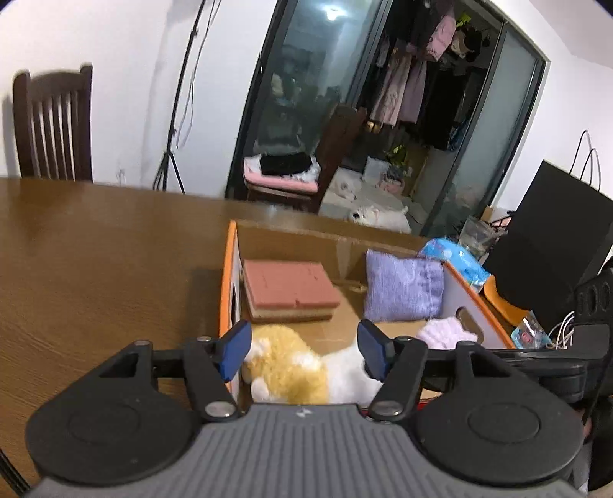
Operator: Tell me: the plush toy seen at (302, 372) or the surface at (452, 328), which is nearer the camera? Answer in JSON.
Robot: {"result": "plush toy seen at (302, 372)"}
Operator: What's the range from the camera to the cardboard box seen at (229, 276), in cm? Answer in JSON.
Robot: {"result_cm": 23.1}
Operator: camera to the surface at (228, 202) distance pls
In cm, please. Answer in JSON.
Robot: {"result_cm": 49.2}
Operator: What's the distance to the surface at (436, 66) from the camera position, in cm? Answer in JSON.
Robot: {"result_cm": 238.1}
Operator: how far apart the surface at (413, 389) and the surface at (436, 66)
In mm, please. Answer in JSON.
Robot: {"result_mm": 3426}
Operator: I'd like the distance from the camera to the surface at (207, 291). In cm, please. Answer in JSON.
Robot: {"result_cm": 30.4}
